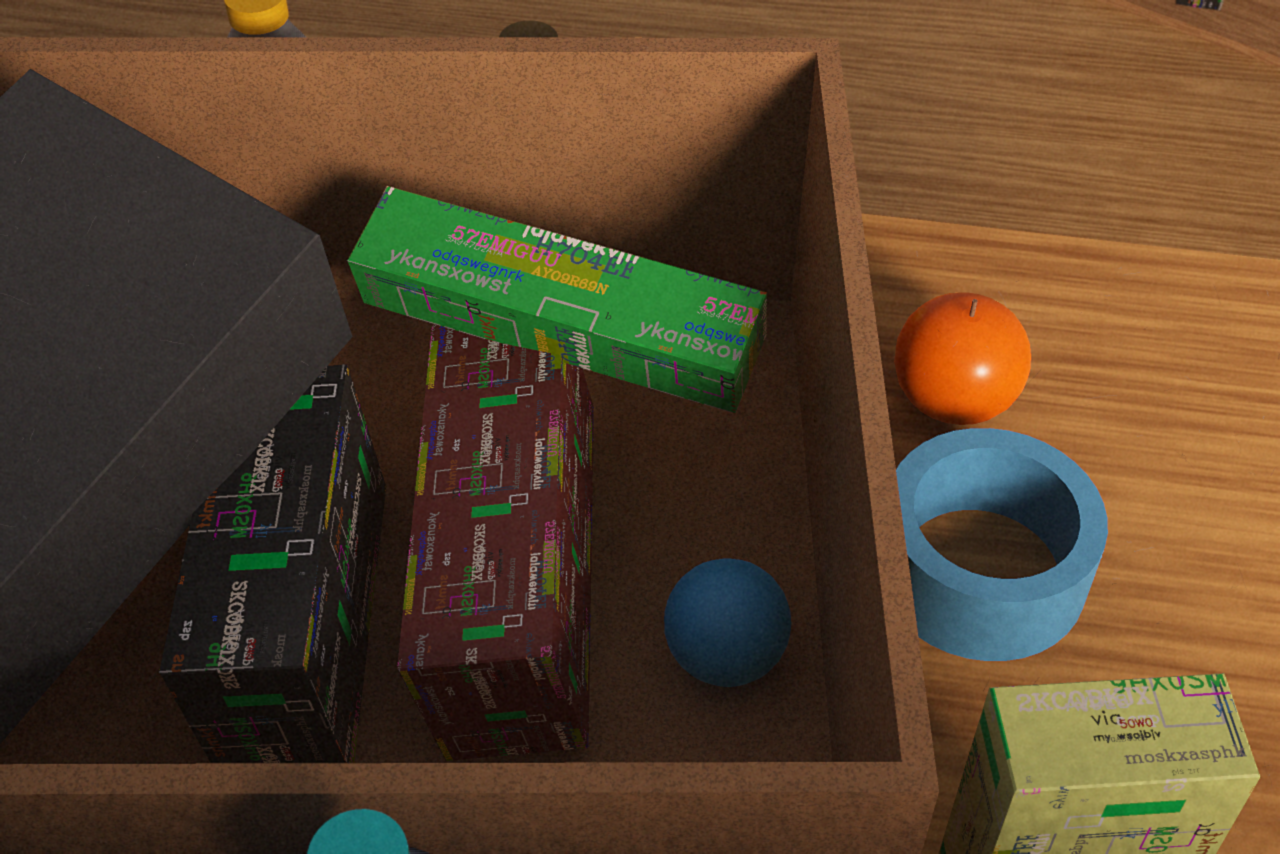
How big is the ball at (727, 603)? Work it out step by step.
Actual size ≈ 5.5 cm
Edge pixels: (727, 559), (727, 686)
Size in the image = 686 - 559 = 127 px
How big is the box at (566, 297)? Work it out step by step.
Actual size ≈ 19.2 cm
Edge pixels: (360, 236), (757, 355)
Size in the image = √((757 - 360)² + (355 - 236)²) = 414 px
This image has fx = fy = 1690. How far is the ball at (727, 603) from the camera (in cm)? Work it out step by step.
Depth = focal length × actual size / size in the image = 1690 × 5.5 / 127 = 73.2 cm
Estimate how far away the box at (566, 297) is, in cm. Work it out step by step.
Depth = focal length × actual size / size in the image = 1690 × 19.2 / 414 = 78.4 cm
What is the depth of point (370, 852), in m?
0.505
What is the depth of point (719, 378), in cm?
74.7
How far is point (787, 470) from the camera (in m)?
0.850
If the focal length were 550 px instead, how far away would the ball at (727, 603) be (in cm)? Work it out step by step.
Depth = focal length × actual size / size in the image = 550 × 5.5 / 127 = 23.8 cm
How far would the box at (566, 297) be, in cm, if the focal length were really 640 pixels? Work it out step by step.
Depth = focal length × actual size / size in the image = 640 × 19.2 / 414 = 29.7 cm
